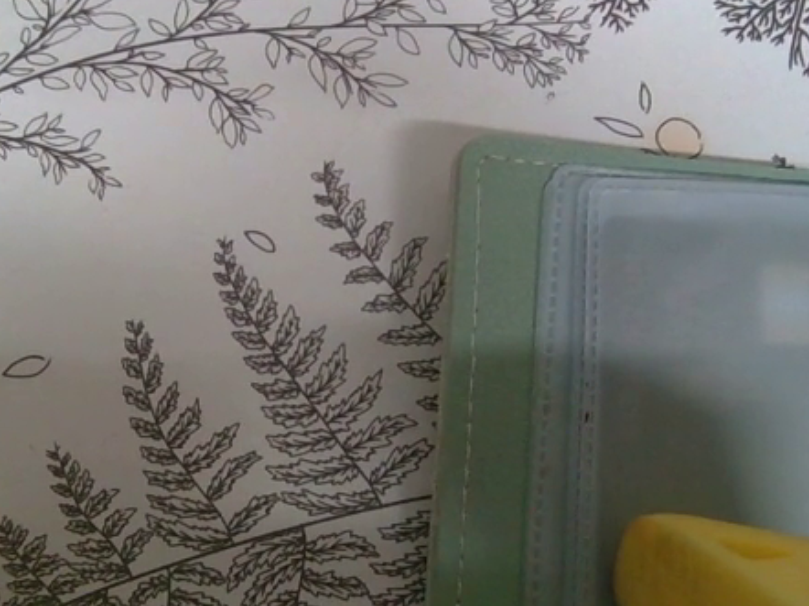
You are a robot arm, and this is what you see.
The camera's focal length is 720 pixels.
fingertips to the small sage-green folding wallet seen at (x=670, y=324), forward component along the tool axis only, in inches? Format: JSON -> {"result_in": 0.6}
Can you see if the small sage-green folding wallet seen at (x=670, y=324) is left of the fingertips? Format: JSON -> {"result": false}
